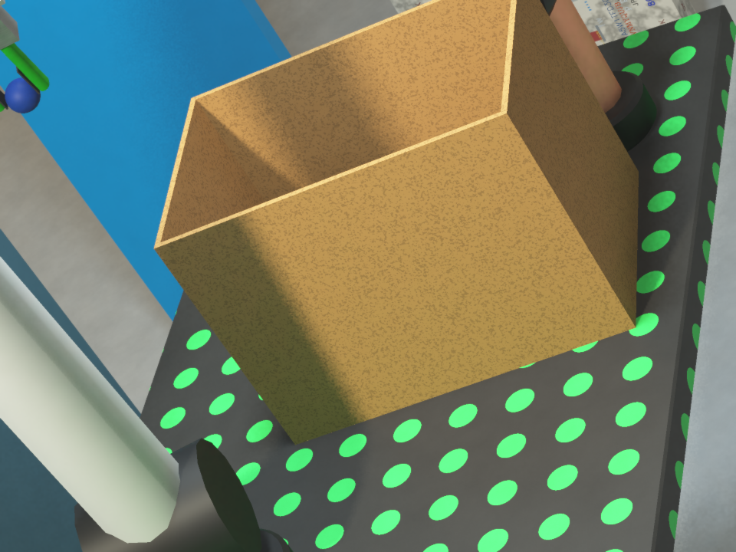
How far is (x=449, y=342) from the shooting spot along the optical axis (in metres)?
2.033

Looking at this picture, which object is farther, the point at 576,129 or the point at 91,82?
the point at 91,82

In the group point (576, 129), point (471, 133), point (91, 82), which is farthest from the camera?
point (91, 82)

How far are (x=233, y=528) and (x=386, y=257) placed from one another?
0.244m

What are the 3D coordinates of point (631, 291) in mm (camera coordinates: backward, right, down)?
(-2029, 203, 12)

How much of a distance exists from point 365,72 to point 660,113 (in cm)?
26.6

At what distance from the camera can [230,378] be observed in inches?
88.05

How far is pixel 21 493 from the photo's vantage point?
254.4cm

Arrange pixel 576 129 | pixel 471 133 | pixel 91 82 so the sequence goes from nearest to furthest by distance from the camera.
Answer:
pixel 471 133, pixel 576 129, pixel 91 82

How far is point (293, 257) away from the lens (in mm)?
1995

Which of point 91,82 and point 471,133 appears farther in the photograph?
point 91,82

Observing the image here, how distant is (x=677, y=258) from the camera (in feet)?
6.715

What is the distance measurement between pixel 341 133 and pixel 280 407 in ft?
0.774

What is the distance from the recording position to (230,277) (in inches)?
79.23

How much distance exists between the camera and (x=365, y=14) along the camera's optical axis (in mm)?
4664

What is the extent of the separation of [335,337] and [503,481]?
187 mm

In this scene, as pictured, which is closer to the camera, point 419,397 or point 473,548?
point 473,548

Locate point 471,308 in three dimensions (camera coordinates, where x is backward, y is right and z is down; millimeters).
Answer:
(-2010, 79, 25)

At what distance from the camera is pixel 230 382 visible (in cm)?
223.1

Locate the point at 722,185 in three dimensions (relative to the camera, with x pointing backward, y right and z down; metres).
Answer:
(-3.737, 0.503, -0.128)

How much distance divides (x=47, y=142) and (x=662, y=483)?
6.755ft

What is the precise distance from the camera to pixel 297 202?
1.962 m

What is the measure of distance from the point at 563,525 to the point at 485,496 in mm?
88
